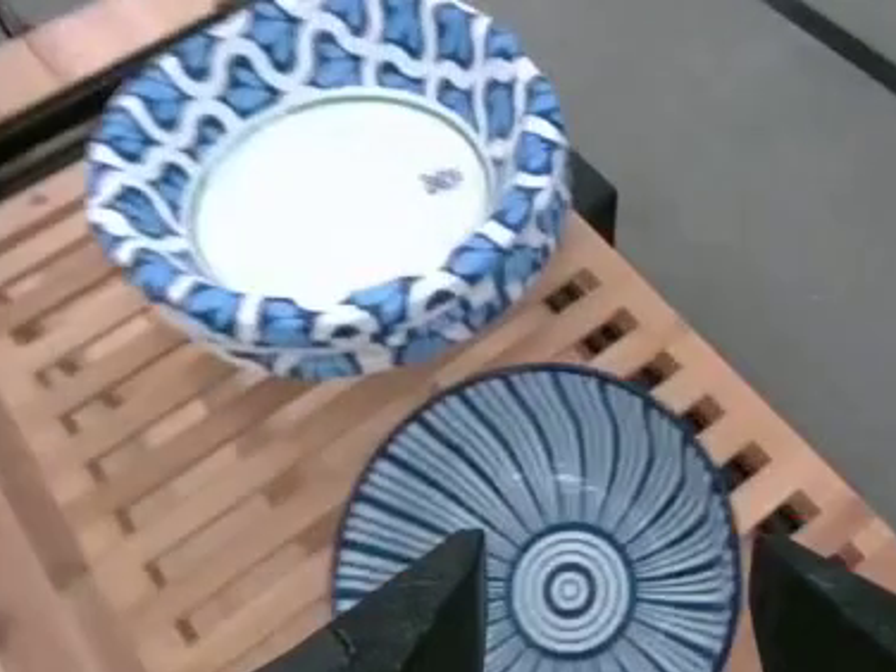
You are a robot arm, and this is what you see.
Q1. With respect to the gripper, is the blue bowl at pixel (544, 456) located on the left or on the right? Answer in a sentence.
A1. To bring the tool in line with the blue bowl at pixel (544, 456), nudge it left.

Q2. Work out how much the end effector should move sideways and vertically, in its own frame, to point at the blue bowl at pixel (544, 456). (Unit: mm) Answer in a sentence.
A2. To line the gripper up with the blue bowl at pixel (544, 456) in its own frame, it should move 14mm to the left and 38mm down.

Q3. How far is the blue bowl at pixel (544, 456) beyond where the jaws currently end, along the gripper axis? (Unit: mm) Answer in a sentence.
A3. Moving straight along its axis, the tool tip reaches the level of the blue bowl at pixel (544, 456) after 131mm.

